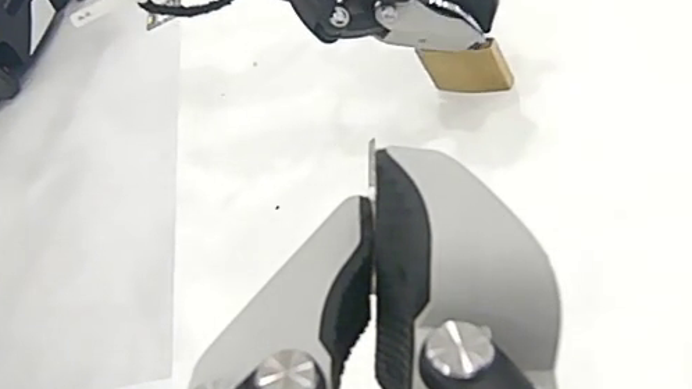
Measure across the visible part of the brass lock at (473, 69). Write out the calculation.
Real span ~ 4.1 cm
Edge pixels: (428, 76), (507, 65)
Span in the image = sqrt((507 - 428)**2 + (76 - 65)**2) = 80 px
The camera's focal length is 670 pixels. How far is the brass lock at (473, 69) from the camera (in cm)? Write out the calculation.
Depth = focal length * real span / span in the image = 670 * 4.1 / 80 = 34.3 cm
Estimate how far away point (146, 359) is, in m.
1.20
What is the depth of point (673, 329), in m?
0.24
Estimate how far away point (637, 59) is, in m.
0.32
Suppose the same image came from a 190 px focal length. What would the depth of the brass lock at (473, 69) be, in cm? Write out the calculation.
Depth = focal length * real span / span in the image = 190 * 4.1 / 80 = 9.7 cm
